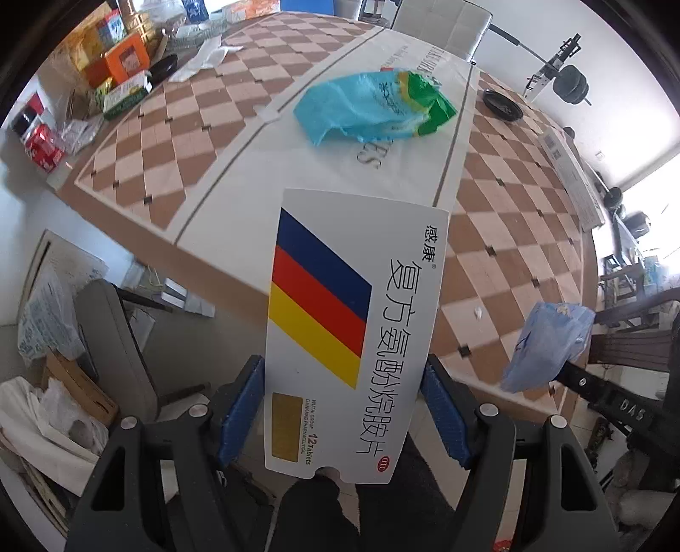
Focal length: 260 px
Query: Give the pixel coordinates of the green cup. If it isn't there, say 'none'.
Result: none
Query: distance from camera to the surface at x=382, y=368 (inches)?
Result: 4.0
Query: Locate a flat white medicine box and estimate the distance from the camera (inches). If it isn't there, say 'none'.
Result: x=352, y=322, 3.9 in
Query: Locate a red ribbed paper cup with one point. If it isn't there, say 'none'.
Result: none
